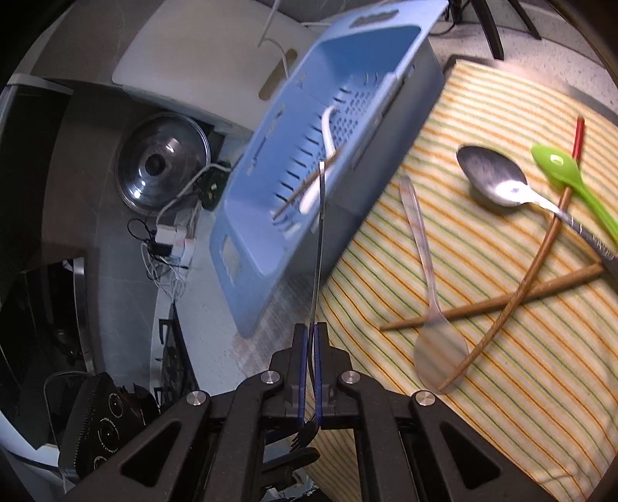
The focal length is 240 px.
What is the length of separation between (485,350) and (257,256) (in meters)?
0.193

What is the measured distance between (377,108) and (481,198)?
0.090m

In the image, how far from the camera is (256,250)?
8.76 inches

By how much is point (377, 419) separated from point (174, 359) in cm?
75.1

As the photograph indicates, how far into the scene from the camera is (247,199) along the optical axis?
300 mm

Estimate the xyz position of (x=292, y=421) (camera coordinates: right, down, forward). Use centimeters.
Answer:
(-0.6, 5.0, 6.6)

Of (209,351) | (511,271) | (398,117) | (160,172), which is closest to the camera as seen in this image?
(511,271)

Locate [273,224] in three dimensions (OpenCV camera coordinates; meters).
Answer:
(-0.048, -0.058, 0.308)

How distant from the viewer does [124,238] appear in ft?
1.995

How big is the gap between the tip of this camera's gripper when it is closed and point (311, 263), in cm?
7.9

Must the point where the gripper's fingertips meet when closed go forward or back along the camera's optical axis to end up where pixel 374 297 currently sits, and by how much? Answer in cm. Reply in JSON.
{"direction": "forward", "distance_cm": 3.9}

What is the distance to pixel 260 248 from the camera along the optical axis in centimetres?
22.8

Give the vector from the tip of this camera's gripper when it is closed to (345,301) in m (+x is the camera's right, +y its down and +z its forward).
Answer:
(0.027, -0.010, 0.058)

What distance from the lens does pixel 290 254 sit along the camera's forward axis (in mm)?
166

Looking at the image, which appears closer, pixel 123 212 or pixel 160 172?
pixel 160 172

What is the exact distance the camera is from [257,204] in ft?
1.012

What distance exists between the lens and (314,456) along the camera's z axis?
109 mm

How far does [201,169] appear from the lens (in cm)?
58.6

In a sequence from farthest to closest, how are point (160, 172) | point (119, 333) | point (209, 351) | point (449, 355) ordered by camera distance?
point (119, 333) > point (160, 172) > point (209, 351) > point (449, 355)

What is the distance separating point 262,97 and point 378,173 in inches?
14.70

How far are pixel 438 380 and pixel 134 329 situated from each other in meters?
1.064

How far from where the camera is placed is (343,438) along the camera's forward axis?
16.0 centimetres

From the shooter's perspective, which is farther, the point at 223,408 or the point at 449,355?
the point at 449,355

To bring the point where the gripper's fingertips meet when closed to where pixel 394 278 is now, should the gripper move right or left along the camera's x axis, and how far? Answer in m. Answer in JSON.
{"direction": "right", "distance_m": 0.058}

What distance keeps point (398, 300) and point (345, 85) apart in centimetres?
29.1

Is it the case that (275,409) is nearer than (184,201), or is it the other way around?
(275,409)

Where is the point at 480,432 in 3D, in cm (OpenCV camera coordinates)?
(10.8, 10.4, 9.3)
